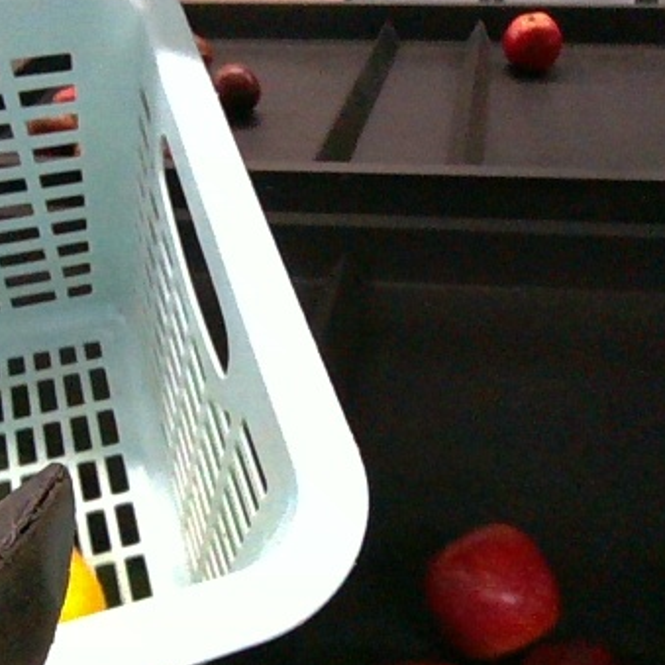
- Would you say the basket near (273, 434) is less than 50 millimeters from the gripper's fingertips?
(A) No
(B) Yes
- A
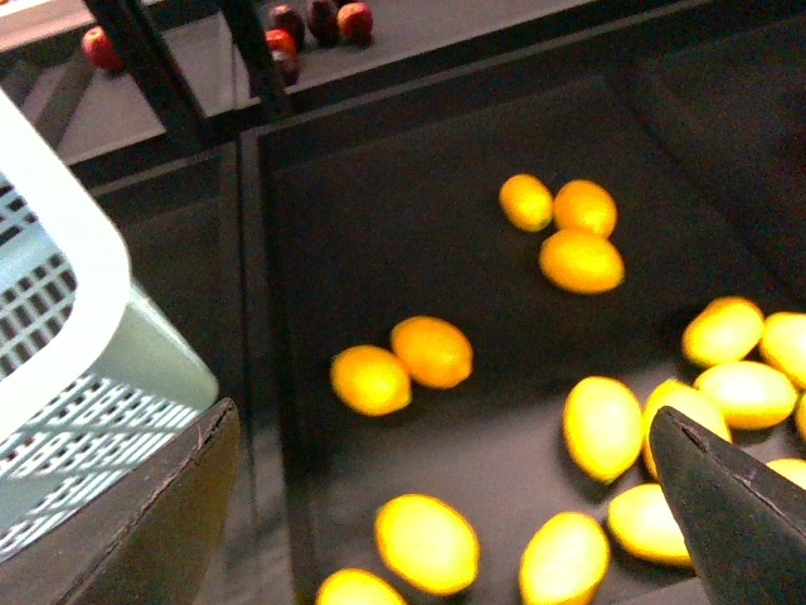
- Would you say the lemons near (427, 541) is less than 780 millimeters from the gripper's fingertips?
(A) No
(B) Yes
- B
